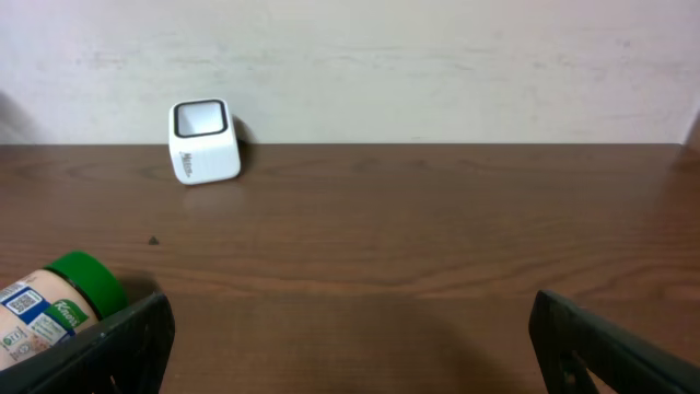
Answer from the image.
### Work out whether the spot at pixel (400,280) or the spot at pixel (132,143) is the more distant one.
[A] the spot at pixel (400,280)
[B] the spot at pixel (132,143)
[B]

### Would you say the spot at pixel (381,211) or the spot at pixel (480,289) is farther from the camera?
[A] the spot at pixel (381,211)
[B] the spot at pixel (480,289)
[A]

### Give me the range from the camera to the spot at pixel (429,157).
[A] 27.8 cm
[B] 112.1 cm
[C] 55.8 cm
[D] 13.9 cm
[C]

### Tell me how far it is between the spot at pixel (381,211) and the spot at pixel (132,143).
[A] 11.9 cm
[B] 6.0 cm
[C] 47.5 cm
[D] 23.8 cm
[C]

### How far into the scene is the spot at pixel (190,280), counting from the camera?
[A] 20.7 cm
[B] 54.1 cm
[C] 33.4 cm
[C]

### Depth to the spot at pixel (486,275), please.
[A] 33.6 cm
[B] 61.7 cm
[A]

